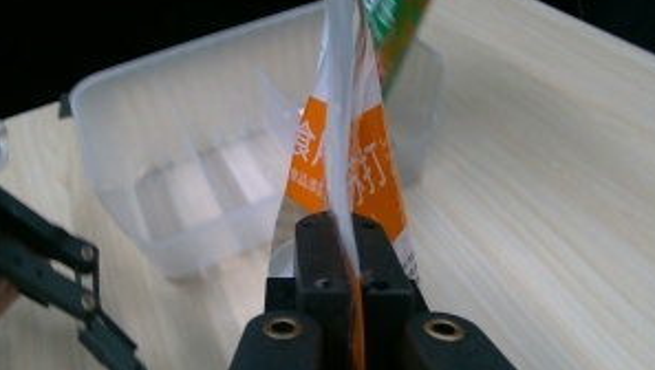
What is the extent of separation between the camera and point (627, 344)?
277 millimetres

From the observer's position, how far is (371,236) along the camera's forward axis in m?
0.096

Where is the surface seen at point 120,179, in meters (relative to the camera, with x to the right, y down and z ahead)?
(-0.164, -0.005, 0.366)

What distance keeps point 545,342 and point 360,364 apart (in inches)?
9.66

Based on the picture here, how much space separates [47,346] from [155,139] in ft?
0.587

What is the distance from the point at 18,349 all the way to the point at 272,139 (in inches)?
9.80

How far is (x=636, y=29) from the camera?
129.1 cm

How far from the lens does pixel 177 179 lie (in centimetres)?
39.5

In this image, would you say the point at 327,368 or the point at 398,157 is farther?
the point at 398,157

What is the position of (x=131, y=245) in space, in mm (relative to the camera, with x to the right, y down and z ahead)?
(-148, 45, 347)

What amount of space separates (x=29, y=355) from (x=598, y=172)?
0.419 meters

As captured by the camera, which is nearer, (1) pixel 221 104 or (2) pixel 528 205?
(2) pixel 528 205

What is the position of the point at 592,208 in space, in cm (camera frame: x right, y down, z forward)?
(18.4, 1.7, 35.1)

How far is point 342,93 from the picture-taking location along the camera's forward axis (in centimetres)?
9.4

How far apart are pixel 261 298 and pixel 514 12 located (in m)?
0.442

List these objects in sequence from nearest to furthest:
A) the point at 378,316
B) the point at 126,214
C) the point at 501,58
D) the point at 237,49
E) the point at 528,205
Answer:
the point at 378,316 < the point at 126,214 < the point at 528,205 < the point at 237,49 < the point at 501,58

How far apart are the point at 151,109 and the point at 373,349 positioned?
0.344 metres

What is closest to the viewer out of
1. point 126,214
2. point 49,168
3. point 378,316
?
point 378,316

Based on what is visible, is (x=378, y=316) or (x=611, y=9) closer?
(x=378, y=316)

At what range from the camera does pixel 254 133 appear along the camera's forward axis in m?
0.428

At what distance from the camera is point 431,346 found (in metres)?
0.066

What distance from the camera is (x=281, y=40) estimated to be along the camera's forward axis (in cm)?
39.8

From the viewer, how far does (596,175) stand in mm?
374
